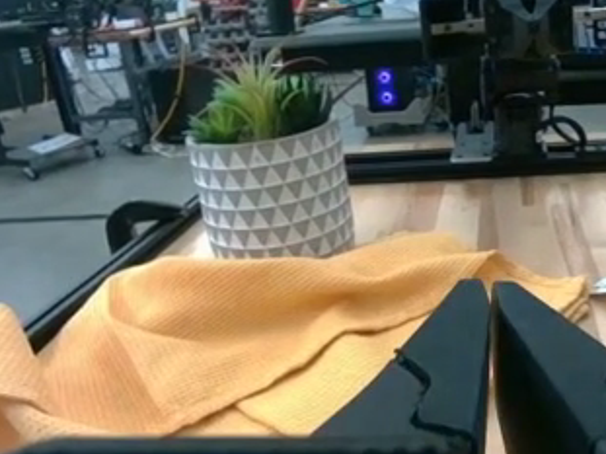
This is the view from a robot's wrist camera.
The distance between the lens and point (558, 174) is 70 centimetres.
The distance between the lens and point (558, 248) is 52 centimetres.
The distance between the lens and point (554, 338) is 8 centimetres.
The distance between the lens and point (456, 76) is 76 centimetres.
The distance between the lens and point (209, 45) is 419 centimetres.
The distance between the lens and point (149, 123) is 419 centimetres.
